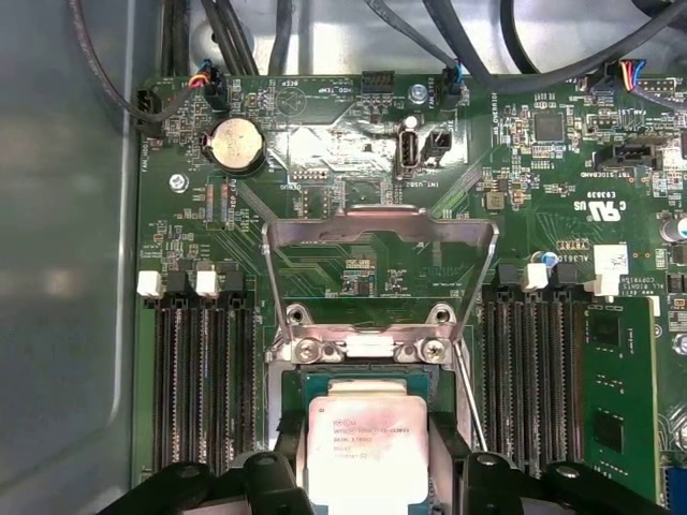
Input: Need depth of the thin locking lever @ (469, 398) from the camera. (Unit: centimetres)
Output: 15.9 cm, roughly.
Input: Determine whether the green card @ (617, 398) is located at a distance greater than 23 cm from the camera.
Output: no
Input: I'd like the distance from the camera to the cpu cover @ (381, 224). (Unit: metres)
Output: 0.165 m or so.
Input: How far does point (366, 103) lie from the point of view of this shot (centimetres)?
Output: That's 16.9 cm.
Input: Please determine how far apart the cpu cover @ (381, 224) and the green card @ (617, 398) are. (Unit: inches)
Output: It comes to 3.9 in.
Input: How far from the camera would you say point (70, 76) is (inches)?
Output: About 5.1 in from the camera.
